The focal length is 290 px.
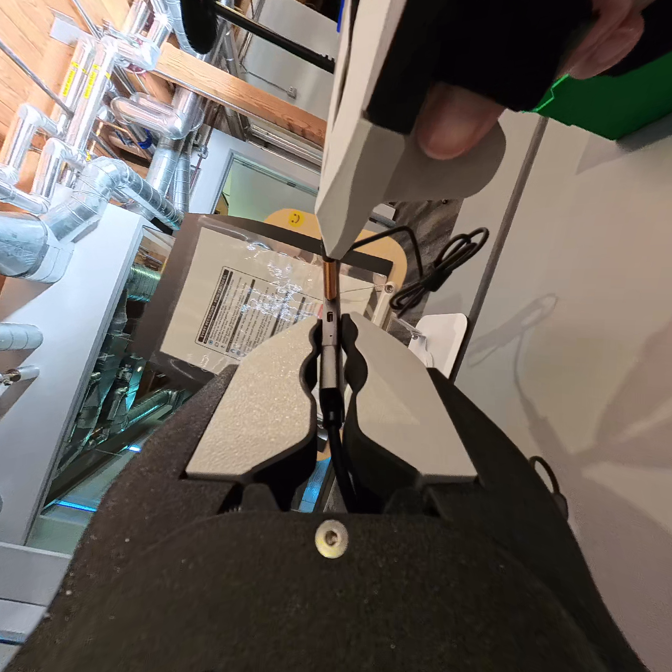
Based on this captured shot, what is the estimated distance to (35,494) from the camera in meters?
2.377

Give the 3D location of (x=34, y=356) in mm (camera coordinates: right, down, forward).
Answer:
(-2452, 165, 2342)

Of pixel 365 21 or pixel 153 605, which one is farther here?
pixel 365 21

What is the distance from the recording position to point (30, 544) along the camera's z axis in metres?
2.466

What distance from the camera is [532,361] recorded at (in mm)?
303

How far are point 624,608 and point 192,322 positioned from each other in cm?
51.8

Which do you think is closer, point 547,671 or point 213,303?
point 547,671

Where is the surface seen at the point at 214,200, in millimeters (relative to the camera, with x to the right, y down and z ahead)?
(-1573, -1762, 3745)

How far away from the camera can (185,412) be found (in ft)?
0.254

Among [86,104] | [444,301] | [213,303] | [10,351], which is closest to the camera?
[213,303]

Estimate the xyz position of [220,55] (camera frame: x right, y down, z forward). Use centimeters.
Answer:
(-120.3, -292.7, 301.1)

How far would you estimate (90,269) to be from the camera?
238.7 cm

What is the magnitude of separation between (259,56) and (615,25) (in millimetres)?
6081

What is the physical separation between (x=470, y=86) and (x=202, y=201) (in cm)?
437.7

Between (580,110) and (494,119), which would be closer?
(494,119)

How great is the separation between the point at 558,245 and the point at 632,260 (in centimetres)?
8.9

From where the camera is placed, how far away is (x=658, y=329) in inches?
8.24

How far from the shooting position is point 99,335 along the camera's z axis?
2.445 meters

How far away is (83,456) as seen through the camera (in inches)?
150.18

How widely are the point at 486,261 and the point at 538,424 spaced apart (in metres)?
0.265

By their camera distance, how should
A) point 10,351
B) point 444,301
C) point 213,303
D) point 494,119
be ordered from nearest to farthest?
1. point 494,119
2. point 213,303
3. point 444,301
4. point 10,351

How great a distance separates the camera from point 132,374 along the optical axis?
3948mm

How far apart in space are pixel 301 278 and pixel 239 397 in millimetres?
362
